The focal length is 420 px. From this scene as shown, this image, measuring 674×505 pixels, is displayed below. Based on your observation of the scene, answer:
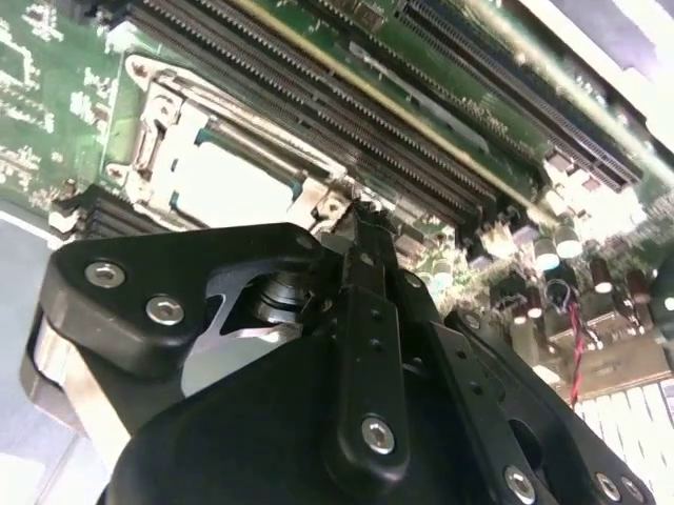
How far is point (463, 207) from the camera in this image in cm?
15.3

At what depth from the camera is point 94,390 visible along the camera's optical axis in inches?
2.58

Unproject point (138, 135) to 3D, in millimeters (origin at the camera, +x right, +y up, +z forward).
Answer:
(-73, 43, 154)

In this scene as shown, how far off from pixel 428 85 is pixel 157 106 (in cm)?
9.1

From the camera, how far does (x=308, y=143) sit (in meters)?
0.147

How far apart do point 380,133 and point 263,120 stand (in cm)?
4.0

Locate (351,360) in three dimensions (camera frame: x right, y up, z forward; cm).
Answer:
(0.3, -2.0, 7.4)

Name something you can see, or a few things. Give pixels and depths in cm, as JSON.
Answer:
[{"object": "cpu", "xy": [237, 184], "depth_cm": 16.0}]

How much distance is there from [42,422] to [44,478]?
22 mm

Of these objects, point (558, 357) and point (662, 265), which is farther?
point (558, 357)

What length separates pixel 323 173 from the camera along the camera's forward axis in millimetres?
155

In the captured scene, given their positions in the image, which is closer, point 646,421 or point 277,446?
point 277,446

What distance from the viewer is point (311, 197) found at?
0.160 metres

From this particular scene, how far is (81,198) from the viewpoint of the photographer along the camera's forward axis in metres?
0.182

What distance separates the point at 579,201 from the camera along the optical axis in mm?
145

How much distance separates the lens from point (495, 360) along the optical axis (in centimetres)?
10.3

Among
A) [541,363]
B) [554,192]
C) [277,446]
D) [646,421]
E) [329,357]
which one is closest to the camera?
[277,446]

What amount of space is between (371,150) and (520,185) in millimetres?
50
